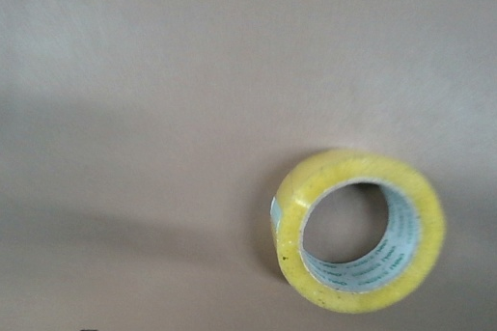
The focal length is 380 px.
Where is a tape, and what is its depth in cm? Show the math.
Pixel: (369, 283)
Endpoints: (275, 246), (442, 212)
Size in pixels = √((442 − 275)² + (246 − 212)²) = 170 px
Actual size ≈ 11.1 cm
Depth = focal length × actual size ÷ size in pixels = 380 × 11.1 ÷ 170 = 24.8 cm
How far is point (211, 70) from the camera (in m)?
0.264
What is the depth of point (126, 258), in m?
0.299
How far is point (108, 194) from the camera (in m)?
0.286
